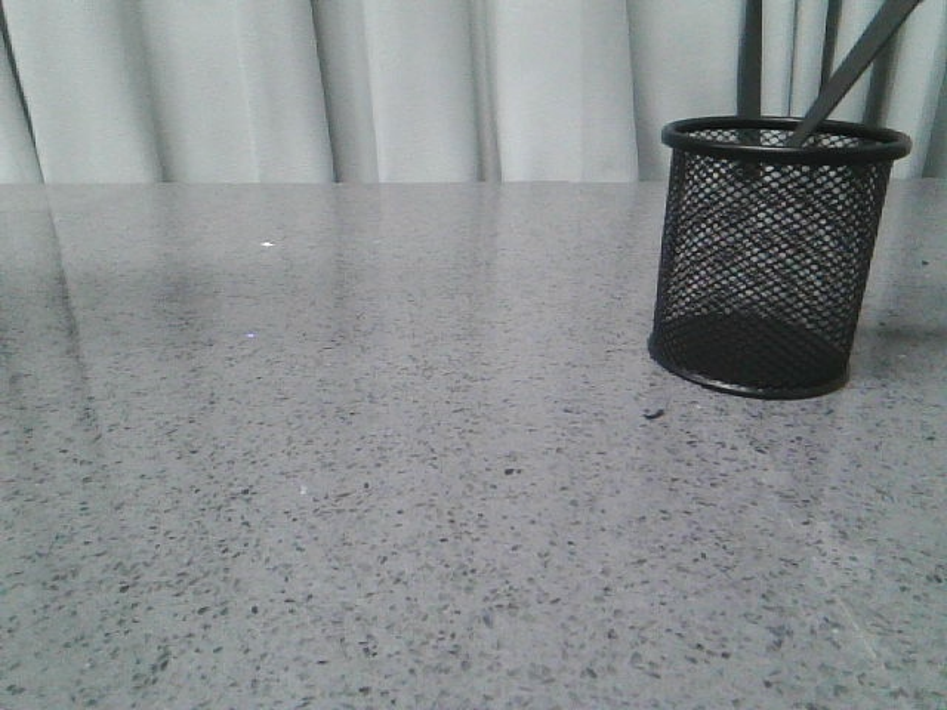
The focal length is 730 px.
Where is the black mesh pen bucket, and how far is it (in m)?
(768, 222), 0.261 m
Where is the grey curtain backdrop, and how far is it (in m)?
(92, 90), 0.637 m
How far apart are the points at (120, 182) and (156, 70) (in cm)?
11.1
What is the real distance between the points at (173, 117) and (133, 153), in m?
0.061
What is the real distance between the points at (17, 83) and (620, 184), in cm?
54.4
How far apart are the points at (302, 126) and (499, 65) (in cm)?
18.5
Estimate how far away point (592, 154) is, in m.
0.657
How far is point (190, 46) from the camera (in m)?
0.672
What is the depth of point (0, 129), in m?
0.649
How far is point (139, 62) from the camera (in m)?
0.651
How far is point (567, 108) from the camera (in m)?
0.644
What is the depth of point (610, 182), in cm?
66.9
